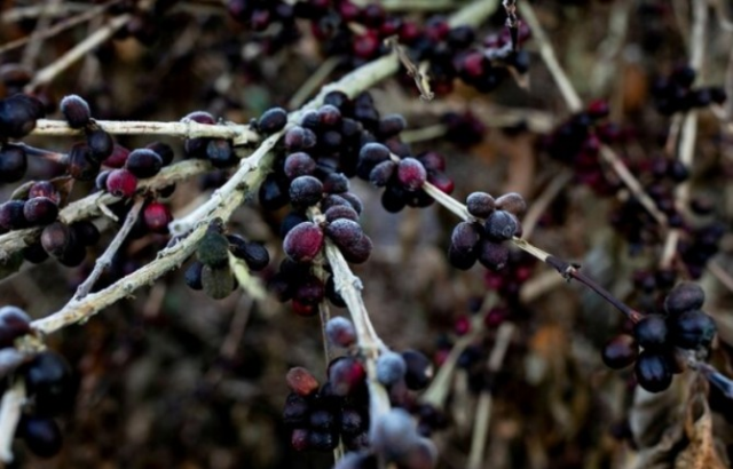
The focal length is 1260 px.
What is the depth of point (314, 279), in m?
0.369
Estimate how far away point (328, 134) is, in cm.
40.0
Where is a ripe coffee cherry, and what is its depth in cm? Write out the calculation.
Location: (49, 383)
Opposite edges: (42, 351), (56, 414)
Size in the image = √((56 − 42)² + (414 − 351)²) = 65 px
Real size ≈ 1.6 cm
Distance = focal length × real size / size in the image = 1260 × 1.6 / 65 = 31.0 cm
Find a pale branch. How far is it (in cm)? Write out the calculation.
Location: (155, 128)
Opposite edges: (36, 126), (258, 135)
Size in the image = √((258 − 36)² + (135 − 126)²) = 222 px
Real size ≈ 6.7 cm
Distance = focal length × real size / size in the image = 1260 × 6.7 / 222 = 38.0 cm
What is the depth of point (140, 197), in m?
0.385
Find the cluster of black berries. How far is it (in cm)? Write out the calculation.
Location: (663, 339)
Opposite edges: (616, 368), (703, 302)
Size in the image = √((703 − 616)² + (368 − 302)²) = 109 px
Real size ≈ 3.2 cm
Distance = focal length × real size / size in the image = 1260 × 3.2 / 109 = 37.0 cm
